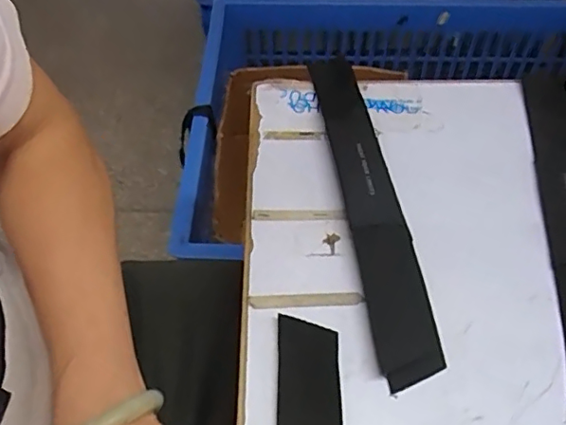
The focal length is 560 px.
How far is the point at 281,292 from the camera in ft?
1.254

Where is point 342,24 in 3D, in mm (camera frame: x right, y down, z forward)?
(125, -394, 1171)

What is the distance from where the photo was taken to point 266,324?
368 mm

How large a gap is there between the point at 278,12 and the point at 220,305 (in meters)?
0.846

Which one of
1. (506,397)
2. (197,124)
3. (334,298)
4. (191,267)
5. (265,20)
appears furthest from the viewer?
(265,20)

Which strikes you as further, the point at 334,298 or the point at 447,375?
the point at 334,298

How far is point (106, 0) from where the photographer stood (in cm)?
208.8

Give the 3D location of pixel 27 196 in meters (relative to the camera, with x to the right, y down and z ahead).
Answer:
(-0.152, -0.009, 0.335)

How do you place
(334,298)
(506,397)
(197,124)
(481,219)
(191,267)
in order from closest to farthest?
(506,397)
(334,298)
(481,219)
(191,267)
(197,124)

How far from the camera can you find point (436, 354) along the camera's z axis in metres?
0.351

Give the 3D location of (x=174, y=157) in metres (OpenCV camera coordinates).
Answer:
(-0.284, -0.146, 1.477)

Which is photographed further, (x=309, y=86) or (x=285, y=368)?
(x=309, y=86)

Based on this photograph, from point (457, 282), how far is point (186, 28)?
1661 mm

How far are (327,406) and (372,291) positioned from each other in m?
0.084

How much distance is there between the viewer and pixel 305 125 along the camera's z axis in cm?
48.3

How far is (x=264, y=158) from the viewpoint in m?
0.458

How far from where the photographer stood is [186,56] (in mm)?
1807

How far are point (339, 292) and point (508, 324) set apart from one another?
0.365ft

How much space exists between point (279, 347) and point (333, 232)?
97 millimetres

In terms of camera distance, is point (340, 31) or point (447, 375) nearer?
point (447, 375)

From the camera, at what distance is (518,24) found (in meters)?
1.078

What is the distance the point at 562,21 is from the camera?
108.3cm

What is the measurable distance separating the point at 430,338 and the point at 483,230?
10.4cm
